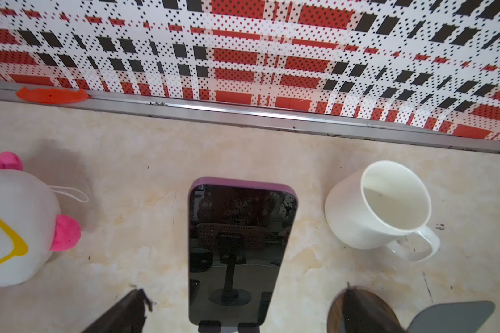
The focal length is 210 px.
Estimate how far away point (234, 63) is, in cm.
33.9
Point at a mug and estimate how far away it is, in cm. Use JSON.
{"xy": [386, 183], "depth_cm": 27.3}
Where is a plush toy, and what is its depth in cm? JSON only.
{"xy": [6, 226], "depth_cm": 20.0}
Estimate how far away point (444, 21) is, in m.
0.268
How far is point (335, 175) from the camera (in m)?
0.337
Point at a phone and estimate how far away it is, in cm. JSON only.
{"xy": [240, 214], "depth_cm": 13.6}
